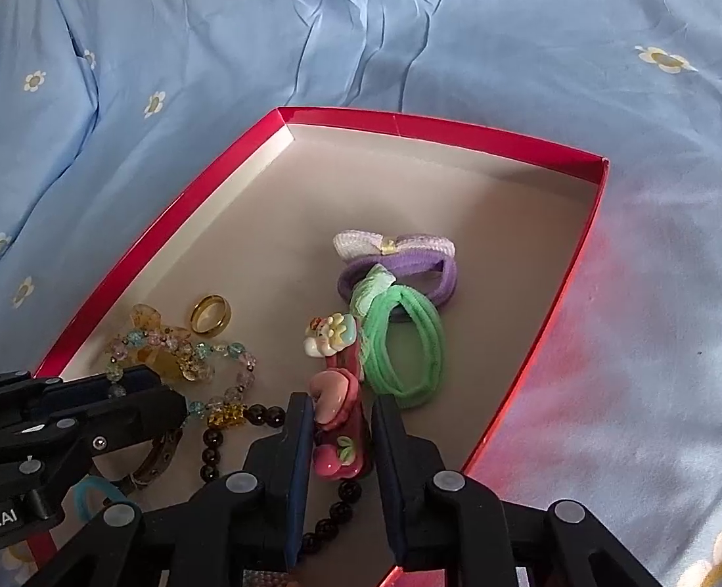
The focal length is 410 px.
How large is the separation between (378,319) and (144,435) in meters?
0.095

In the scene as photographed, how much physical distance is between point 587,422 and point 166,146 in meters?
0.444

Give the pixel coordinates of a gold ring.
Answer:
(209,313)

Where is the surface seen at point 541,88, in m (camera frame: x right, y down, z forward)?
(0.112, -0.125, 0.207)

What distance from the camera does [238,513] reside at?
2.73 inches

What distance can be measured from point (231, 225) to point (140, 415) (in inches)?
5.48

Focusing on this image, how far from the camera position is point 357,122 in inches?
8.84

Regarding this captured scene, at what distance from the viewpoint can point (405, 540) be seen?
0.222 ft

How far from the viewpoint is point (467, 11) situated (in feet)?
0.943

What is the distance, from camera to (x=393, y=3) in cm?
31.7

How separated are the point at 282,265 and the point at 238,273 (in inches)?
1.07

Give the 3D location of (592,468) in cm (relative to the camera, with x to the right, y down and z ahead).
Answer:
(7.3, 5.4, 10.3)

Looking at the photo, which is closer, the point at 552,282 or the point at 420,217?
the point at 552,282

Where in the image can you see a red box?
[536,355]

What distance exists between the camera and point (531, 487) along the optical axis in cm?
10.7

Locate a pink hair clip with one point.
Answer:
[337, 428]

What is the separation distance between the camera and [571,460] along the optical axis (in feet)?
0.353

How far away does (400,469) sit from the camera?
85mm

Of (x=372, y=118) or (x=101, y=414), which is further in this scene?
(x=372, y=118)

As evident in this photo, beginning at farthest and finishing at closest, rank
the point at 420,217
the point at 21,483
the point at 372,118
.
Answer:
the point at 372,118 > the point at 420,217 > the point at 21,483
